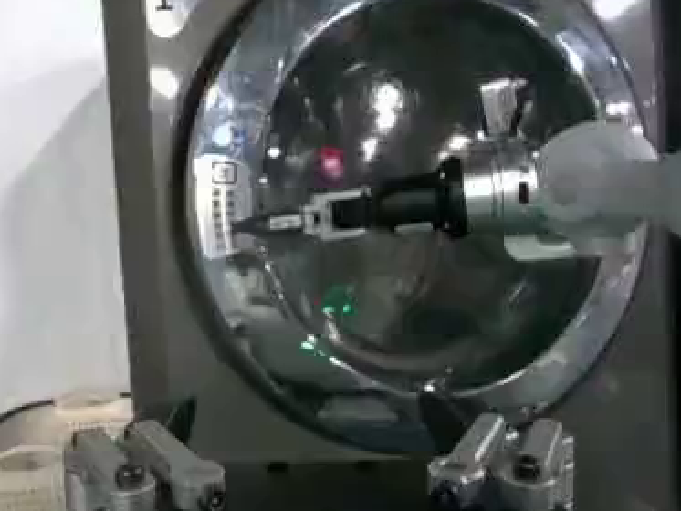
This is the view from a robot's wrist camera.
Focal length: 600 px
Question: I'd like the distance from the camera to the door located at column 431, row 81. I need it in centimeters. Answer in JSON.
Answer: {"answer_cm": 69.6}

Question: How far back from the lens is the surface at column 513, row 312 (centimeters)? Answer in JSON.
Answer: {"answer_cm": 71.1}

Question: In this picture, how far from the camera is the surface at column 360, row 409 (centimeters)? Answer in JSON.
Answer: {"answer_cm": 63.8}

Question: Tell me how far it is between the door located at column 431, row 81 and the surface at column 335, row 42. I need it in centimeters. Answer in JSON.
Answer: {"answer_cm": 12.2}

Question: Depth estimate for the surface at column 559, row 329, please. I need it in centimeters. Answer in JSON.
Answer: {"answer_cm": 68.7}

